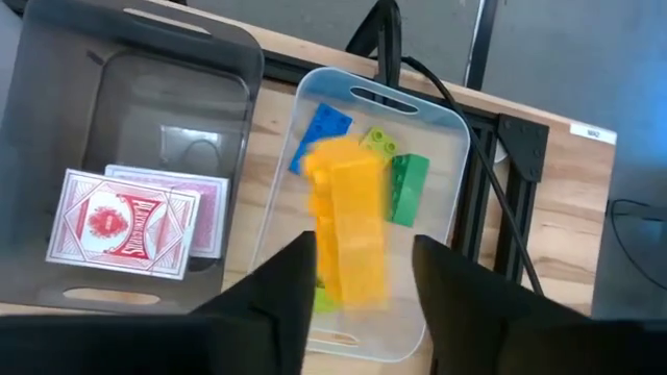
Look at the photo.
In the gripper's camera frame, the direction toward the grey bin @ [137, 116] is up.
Moving straight along its axis, the tool tip reaches the level of the red-and-white cards @ [126, 223] after 12.2cm.
The lateral shift required before the jaws line up with the red-and-white cards @ [126, 223] is 16.0cm left.
